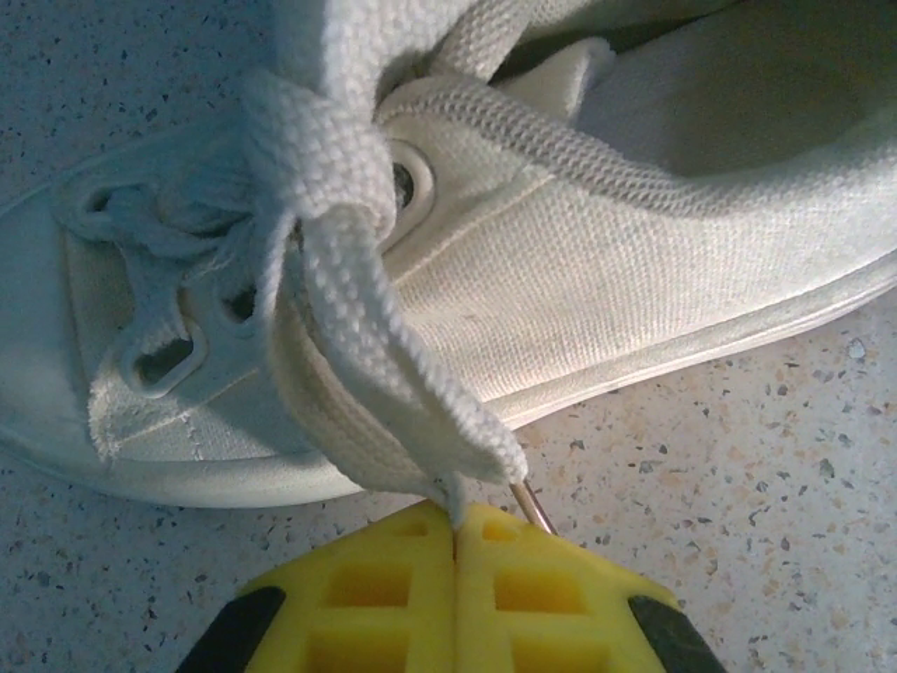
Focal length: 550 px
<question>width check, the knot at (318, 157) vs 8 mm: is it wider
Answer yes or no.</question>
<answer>yes</answer>
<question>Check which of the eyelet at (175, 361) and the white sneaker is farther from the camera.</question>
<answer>the eyelet</answer>
